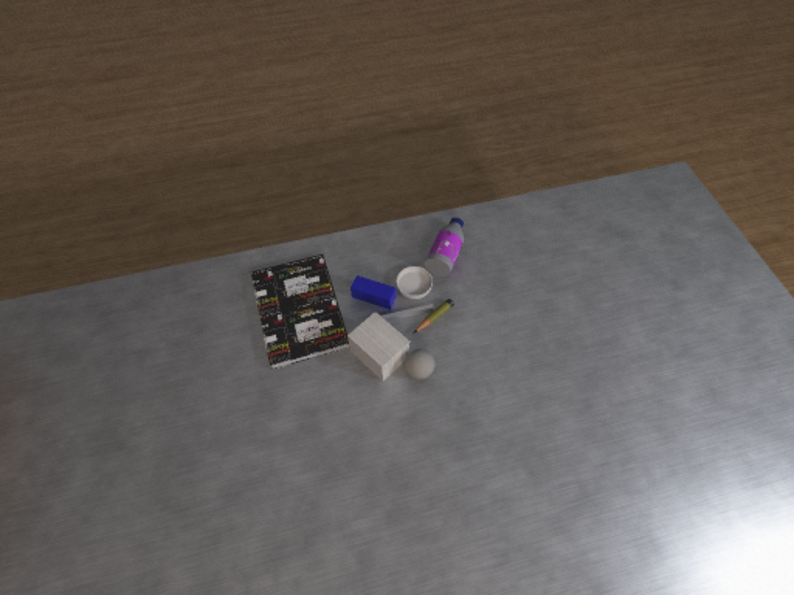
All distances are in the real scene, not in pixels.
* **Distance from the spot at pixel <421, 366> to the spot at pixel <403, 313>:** 143 millimeters
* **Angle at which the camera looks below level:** 58°
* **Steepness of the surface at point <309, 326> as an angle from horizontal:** 0°
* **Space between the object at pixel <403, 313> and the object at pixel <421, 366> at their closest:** 93 millimeters
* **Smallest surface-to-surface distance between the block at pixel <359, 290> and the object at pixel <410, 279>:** 11 millimeters
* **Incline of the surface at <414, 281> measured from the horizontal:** 1°
